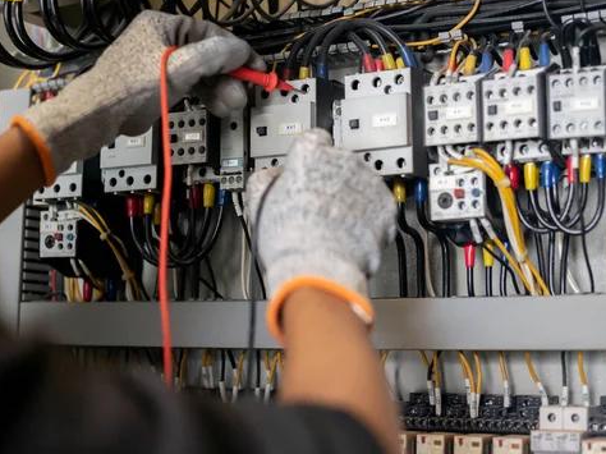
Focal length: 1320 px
Between the orange wire at (166, 219) and the black cable at (417, 251), the one more in the foreground is the orange wire.
The yellow wire at (455, 28) sits 39.4in from the camera.
Going straight from the black cable at (417, 251) to the yellow wire at (455, 28) covers 6.9in.
In camera coordinates, the gray work glove at (138, 88) has a depth of 37.6in.
The straight-line distance between the gray work glove at (138, 88) and the orange wire at (166, 219) is 4.6in.
